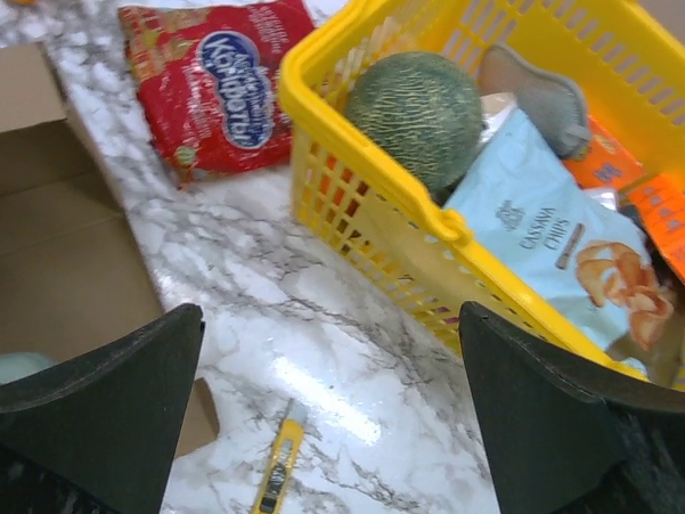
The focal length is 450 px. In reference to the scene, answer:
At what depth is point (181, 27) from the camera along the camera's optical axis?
0.471 metres

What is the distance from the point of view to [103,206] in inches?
18.02

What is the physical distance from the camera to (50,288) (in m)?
0.427

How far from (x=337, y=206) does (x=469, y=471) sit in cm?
32.5

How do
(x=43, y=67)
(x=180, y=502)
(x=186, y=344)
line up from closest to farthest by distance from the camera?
(x=186, y=344) < (x=43, y=67) < (x=180, y=502)

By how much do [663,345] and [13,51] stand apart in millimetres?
559

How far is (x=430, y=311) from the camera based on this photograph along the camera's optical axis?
0.443 metres

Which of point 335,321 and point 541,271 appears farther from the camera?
point 335,321

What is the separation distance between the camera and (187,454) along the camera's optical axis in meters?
0.420

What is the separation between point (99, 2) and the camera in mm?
515

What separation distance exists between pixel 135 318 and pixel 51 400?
1.305ft

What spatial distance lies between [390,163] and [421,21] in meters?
0.237

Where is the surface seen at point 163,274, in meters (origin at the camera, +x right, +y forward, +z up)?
(-0.182, 0.457, -0.017)

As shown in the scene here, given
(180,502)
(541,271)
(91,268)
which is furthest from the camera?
(91,268)

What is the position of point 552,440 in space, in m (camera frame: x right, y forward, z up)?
(0.039, 0.082, -0.034)

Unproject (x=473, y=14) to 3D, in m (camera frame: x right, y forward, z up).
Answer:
(0.141, 0.474, 0.262)

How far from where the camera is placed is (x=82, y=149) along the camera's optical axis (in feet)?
1.228

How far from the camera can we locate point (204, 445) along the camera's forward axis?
16.75 inches

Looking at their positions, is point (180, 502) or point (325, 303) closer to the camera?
point (180, 502)

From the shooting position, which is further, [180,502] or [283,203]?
[283,203]

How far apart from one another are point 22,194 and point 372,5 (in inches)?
15.00

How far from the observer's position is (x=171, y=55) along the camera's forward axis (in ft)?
1.517

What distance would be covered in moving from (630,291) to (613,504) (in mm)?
373
